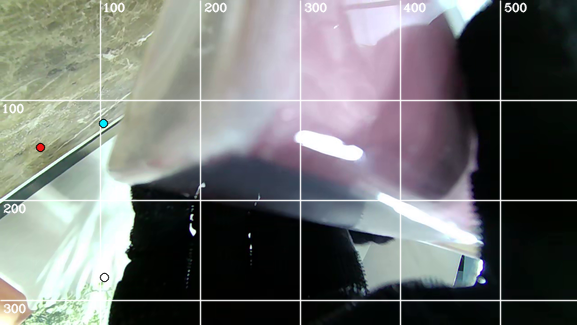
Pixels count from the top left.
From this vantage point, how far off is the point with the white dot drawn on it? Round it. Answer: 46 cm
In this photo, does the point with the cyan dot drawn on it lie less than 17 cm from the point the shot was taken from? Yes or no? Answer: no
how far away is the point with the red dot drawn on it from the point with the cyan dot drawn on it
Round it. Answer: 10 cm
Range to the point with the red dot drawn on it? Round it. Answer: 33 cm
